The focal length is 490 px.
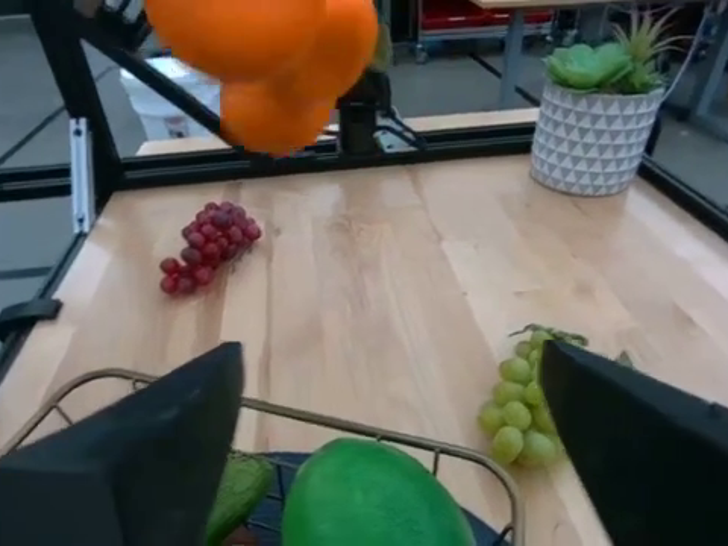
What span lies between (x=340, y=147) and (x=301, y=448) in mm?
480

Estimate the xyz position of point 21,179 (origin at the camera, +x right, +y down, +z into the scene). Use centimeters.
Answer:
(-49.3, -13.4, 68.0)

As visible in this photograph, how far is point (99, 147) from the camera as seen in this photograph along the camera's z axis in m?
0.64

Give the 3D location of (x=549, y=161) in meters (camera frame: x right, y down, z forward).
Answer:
(0.234, -0.141, 0.629)

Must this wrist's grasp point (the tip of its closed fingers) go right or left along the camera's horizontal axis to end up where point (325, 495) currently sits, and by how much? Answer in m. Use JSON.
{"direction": "left", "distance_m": 0.020}

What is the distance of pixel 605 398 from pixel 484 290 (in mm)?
409

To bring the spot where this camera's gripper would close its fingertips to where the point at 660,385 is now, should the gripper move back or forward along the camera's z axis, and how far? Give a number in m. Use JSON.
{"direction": "back", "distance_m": 0.027}

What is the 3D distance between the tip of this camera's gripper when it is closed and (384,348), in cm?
32.1

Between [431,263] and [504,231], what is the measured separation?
107mm

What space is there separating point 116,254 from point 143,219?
7.8 centimetres

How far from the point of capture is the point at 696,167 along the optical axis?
2.50 m

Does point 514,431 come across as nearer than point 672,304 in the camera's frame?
Yes

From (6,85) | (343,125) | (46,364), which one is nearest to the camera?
(46,364)

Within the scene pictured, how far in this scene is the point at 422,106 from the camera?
3324 millimetres

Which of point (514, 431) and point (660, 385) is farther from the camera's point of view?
point (514, 431)

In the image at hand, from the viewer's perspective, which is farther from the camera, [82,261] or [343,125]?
[343,125]

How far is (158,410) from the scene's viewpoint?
7.0 cm

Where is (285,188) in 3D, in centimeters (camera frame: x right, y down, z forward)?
(-10.8, -11.5, 67.0)

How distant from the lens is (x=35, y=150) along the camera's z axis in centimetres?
281.4

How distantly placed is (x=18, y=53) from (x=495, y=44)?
4357mm

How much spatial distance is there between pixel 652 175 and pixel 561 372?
656 millimetres

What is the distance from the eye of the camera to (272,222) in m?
0.60

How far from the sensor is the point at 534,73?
3.69m

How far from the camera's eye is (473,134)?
0.76 metres

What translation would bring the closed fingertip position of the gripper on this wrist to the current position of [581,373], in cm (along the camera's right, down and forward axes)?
(3.4, -0.1, -1.9)

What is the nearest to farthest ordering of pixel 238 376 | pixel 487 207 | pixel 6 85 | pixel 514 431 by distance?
pixel 238 376 → pixel 514 431 → pixel 487 207 → pixel 6 85

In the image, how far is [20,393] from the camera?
0.39 meters
